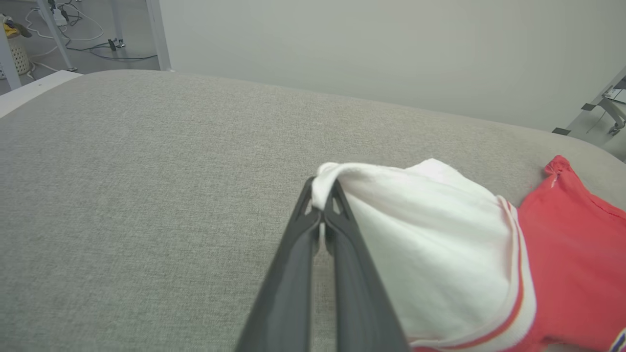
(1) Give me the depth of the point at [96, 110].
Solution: 265 mm.
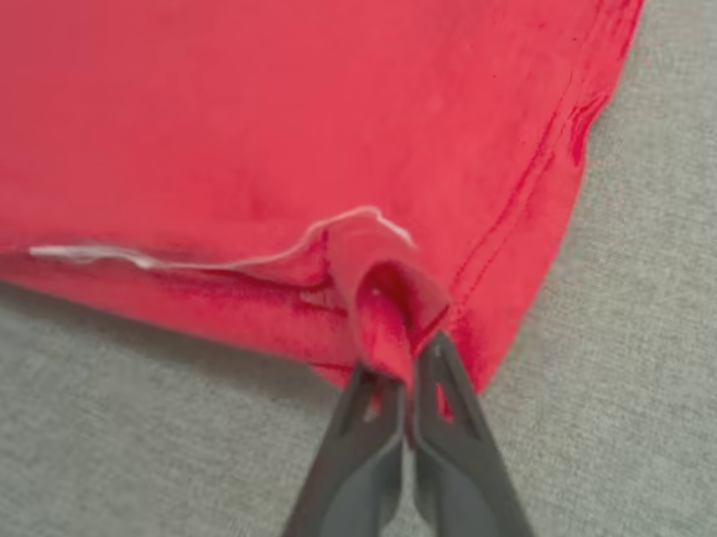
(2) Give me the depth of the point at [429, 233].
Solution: 163 mm.
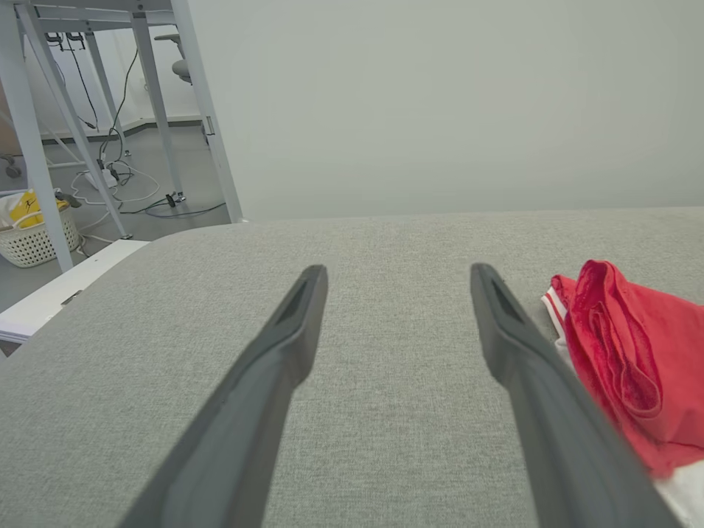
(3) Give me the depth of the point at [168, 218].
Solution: 1509 mm.
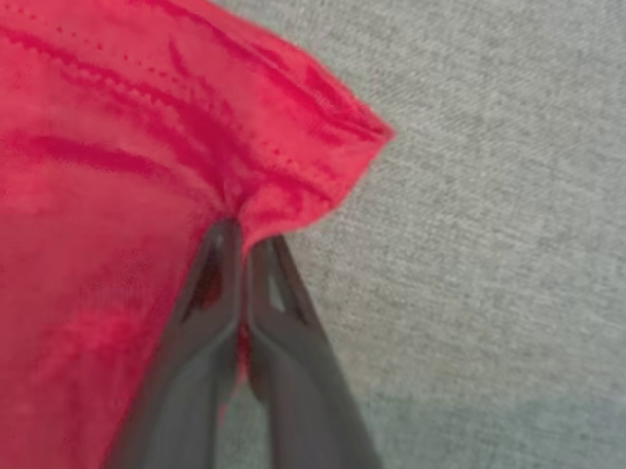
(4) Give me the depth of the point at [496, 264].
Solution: 129 mm.
